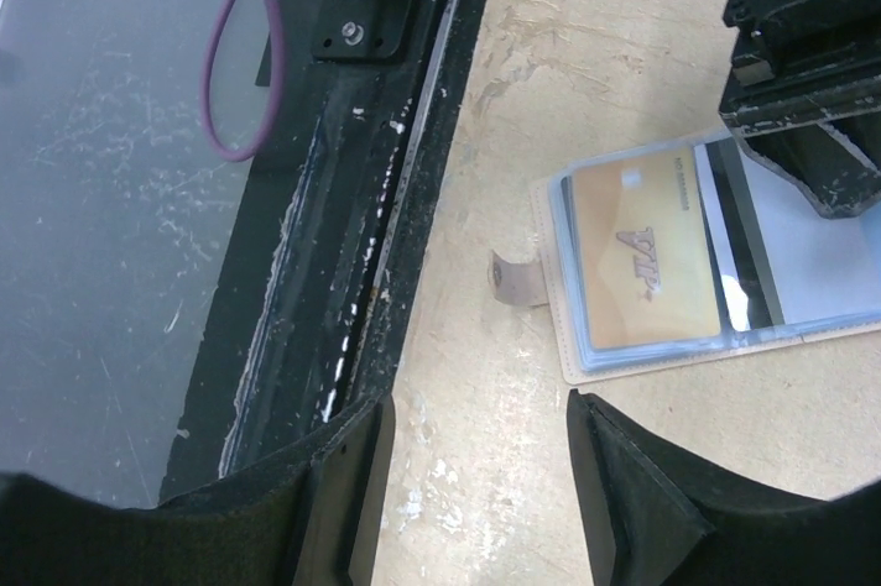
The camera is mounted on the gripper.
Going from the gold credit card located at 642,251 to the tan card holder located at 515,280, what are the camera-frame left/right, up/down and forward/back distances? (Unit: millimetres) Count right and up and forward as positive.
[-55, -12, +33]

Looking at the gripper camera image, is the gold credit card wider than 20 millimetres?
Yes

